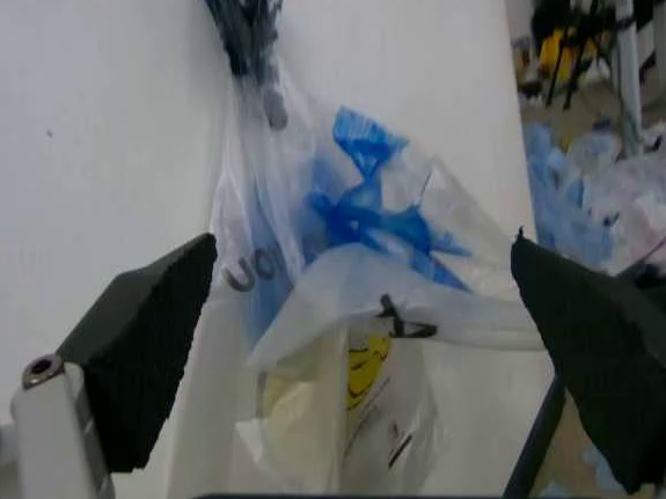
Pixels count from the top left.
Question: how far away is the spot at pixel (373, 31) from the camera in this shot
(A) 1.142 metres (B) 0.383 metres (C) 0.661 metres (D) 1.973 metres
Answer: B

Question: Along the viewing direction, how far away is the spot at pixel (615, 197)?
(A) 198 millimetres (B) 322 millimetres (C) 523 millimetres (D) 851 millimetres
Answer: D

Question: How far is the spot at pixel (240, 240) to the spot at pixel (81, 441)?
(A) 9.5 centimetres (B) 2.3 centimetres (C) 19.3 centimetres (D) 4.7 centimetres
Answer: C

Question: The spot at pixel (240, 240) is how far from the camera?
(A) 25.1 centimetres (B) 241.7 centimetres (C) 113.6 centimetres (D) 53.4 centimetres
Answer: A

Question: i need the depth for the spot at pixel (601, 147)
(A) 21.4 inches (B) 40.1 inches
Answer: B

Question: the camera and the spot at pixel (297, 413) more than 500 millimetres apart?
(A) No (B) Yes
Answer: A

